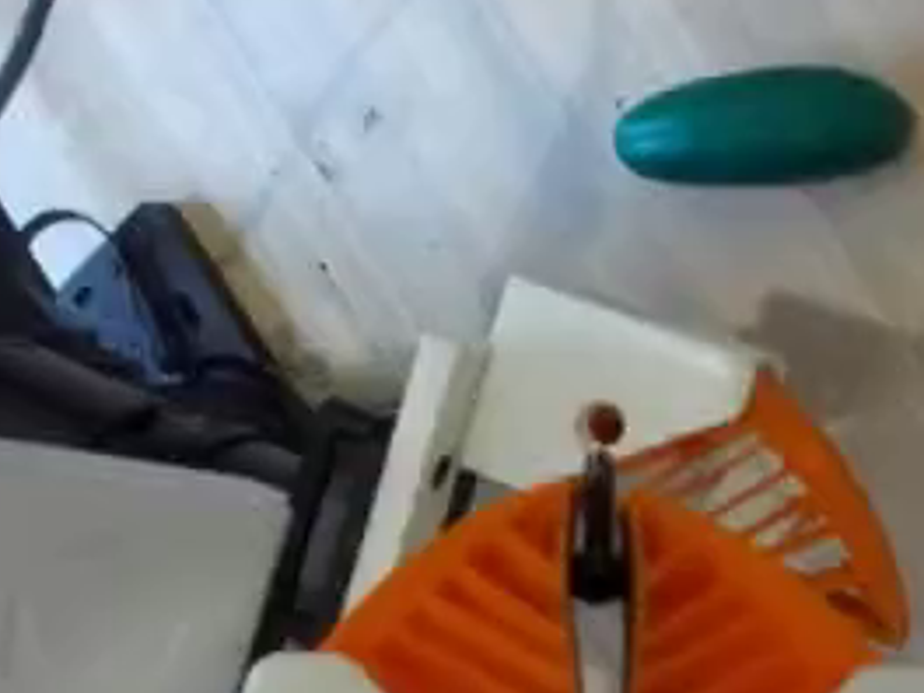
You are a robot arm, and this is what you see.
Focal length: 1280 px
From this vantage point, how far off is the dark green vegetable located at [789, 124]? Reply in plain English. The distance between the lens and the dark green vegetable located at [789, 124] is 377 mm.
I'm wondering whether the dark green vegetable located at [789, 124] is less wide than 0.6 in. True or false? false
